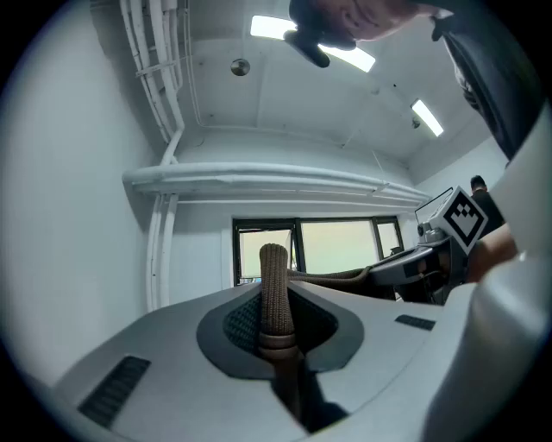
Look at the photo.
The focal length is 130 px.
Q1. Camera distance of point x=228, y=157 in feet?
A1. 5.2

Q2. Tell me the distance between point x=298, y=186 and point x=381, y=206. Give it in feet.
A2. 6.2

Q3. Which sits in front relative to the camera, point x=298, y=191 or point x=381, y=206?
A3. point x=298, y=191

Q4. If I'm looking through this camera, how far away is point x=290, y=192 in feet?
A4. 5.5

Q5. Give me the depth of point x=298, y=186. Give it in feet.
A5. 4.7

